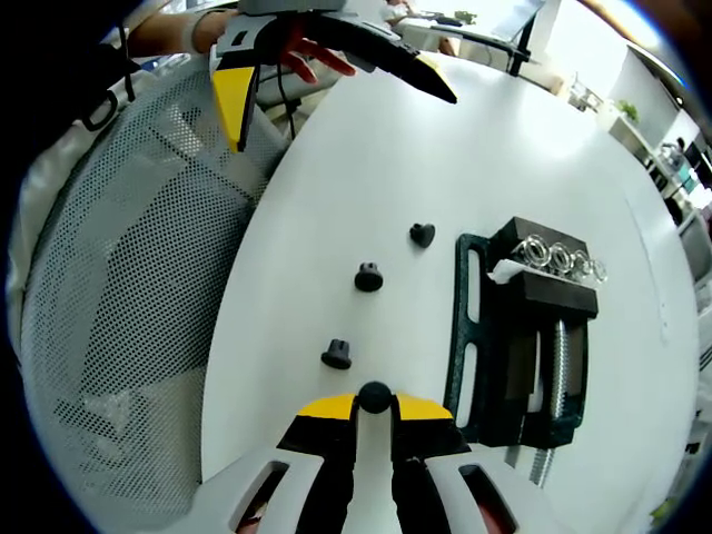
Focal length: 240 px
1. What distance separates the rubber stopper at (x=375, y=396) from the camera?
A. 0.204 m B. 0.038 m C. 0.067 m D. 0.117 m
D
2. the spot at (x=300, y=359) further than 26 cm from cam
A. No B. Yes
A
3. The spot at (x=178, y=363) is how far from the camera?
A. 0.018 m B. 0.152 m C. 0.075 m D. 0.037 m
B
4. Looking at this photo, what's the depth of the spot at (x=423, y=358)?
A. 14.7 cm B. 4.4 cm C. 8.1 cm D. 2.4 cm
A
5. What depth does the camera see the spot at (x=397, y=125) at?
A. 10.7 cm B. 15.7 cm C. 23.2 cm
C
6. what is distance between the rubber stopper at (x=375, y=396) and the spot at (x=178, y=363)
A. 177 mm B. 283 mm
A
